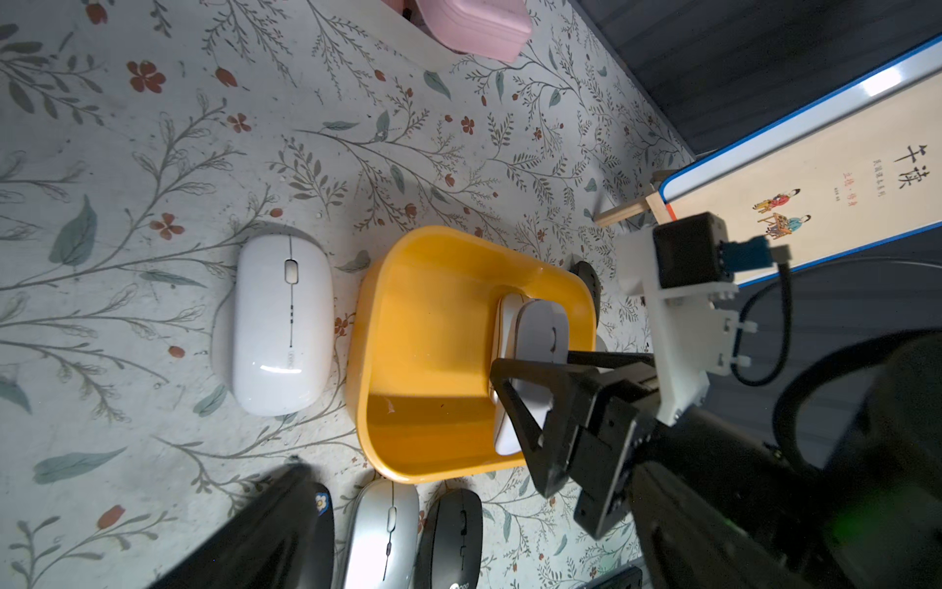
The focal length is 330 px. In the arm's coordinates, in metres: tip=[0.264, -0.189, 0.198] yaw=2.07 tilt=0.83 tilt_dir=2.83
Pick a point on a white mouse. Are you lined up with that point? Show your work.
White mouse: pixel (282, 330)
Going straight down, the gripper lands at: (320, 389)
Error right in the picture: about -0.025 m
Error up in the picture: about 0.038 m
Picture right, in the arm's axes = (cos(yaw), sin(yaw)) = (cos(2.07), sin(2.07)) = (-0.479, 0.878)
Picture up, in the arm's axes = (-sin(yaw), cos(yaw)) = (-0.878, -0.479)
Move = error right * picture right + error up * picture up = -0.025 * (-0.479, 0.878) + 0.038 * (-0.878, -0.479) = (-0.021, -0.040) m
New position = tip + move = (0.264, -0.189) + (-0.021, -0.040) = (0.243, -0.229) m
Length of the move = sqrt((-0.021)^2 + (-0.040)^2) = 0.045 m
Lined up (within 0.02 m)? 0.045 >= 0.02, so no
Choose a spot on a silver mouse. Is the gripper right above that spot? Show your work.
Silver mouse: pixel (384, 528)
Going straight down, the gripper lands at: (320, 389)
Error right in the picture: about 0.047 m
Error up in the picture: about -0.102 m
Picture right, in the arm's axes = (cos(yaw), sin(yaw)) = (cos(2.07), sin(2.07)) = (-0.479, 0.878)
Picture up, in the arm's axes = (-sin(yaw), cos(yaw)) = (-0.878, -0.479)
Move = error right * picture right + error up * picture up = 0.047 * (-0.479, 0.878) + (-0.102) * (-0.878, -0.479) = (0.067, 0.090) m
New position = tip + move = (0.264, -0.189) + (0.067, 0.090) = (0.331, -0.099) m
Length of the move = sqrt(0.067^2 + 0.090^2) = 0.112 m
Lined up (within 0.02 m)? 0.112 >= 0.02, so no
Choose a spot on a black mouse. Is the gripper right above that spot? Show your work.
Black mouse: pixel (453, 536)
Going straight down, the gripper lands at: (320, 389)
Error right in the picture: about 0.109 m
Error up in the picture: about -0.131 m
Picture right, in the arm's axes = (cos(yaw), sin(yaw)) = (cos(2.07), sin(2.07)) = (-0.479, 0.878)
Picture up, in the arm's axes = (-sin(yaw), cos(yaw)) = (-0.878, -0.479)
Move = error right * picture right + error up * picture up = 0.109 * (-0.479, 0.878) + (-0.131) * (-0.878, -0.479) = (0.063, 0.158) m
New position = tip + move = (0.264, -0.189) + (0.063, 0.158) = (0.327, -0.031) m
Length of the move = sqrt(0.063^2 + 0.158^2) = 0.170 m
Lined up (within 0.02 m)? 0.170 >= 0.02, so no
